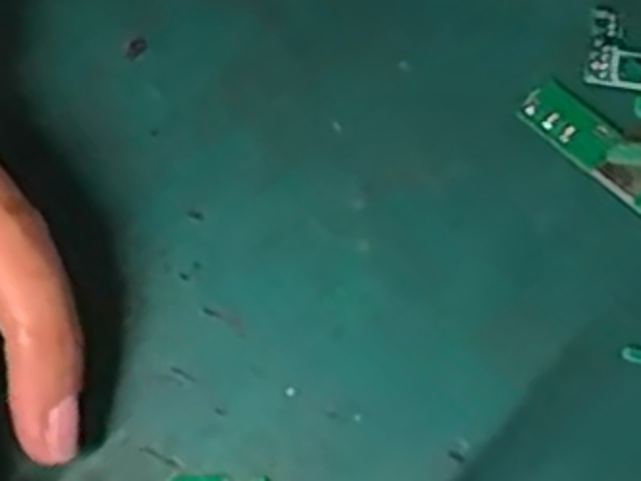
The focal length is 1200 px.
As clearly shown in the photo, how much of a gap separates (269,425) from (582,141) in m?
0.090

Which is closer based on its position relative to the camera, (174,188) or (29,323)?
(29,323)

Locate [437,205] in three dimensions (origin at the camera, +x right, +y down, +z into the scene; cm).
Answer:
(2.5, -0.7, 25.9)

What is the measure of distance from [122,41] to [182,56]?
0.014m

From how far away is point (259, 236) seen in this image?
0.841ft

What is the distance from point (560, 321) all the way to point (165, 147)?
0.092 metres

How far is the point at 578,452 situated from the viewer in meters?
0.244

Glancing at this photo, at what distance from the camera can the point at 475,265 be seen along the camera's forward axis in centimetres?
25.5

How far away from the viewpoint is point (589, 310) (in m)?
0.251

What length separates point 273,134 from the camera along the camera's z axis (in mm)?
262

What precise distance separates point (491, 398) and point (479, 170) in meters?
0.049

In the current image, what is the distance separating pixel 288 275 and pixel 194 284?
2.0cm

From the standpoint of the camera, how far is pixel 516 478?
9.51 inches

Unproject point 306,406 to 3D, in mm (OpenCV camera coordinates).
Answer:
(-3, 34, 245)

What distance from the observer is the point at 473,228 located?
0.257 metres

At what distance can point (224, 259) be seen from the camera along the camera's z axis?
0.838 feet

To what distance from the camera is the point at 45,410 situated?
0.223 m

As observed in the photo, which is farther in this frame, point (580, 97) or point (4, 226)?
point (580, 97)

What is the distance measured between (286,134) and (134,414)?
6.8 cm

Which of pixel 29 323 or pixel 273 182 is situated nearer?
pixel 29 323

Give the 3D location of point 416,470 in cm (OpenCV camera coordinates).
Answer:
(1.9, 4.6, 24.2)
